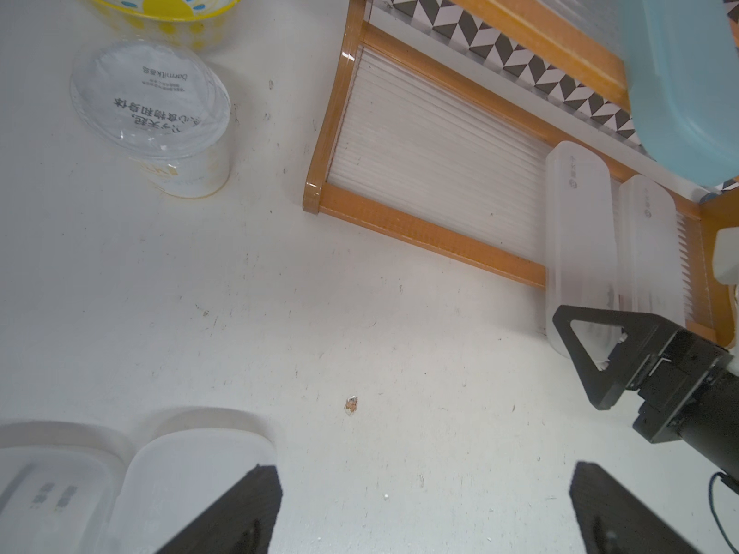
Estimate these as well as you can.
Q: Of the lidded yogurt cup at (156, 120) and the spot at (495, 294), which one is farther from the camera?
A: The spot at (495, 294) is the farther one.
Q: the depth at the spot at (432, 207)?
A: It's 29 cm away.
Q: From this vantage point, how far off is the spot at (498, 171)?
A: About 32 cm.
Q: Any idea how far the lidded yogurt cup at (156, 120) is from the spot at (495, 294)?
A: Just about 28 cm.
